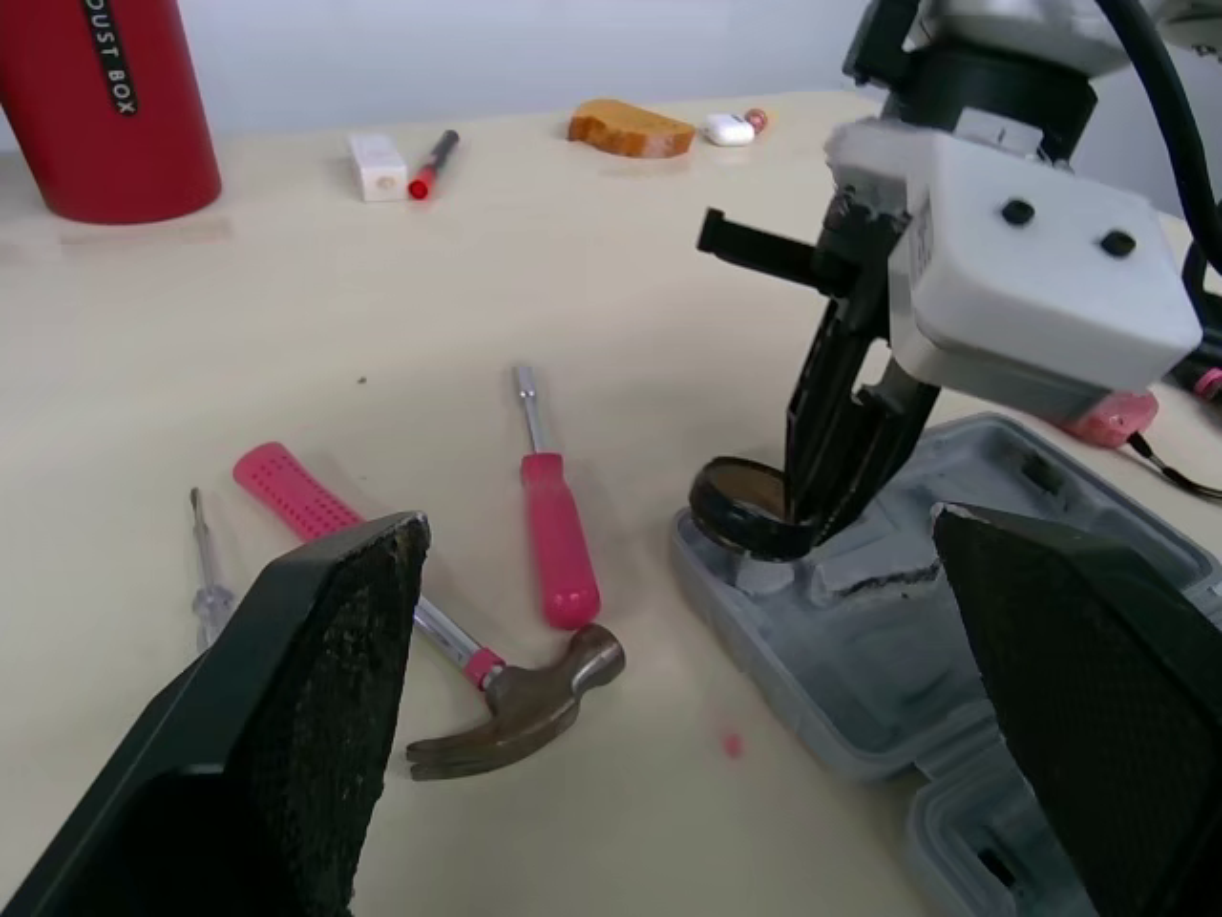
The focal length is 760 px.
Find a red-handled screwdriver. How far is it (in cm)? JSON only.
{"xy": [552, 537], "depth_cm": 27.0}
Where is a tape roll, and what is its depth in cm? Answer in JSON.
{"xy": [737, 505], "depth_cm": 23.4}
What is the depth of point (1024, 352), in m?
0.128
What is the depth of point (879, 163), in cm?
17.5
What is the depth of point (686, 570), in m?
0.273
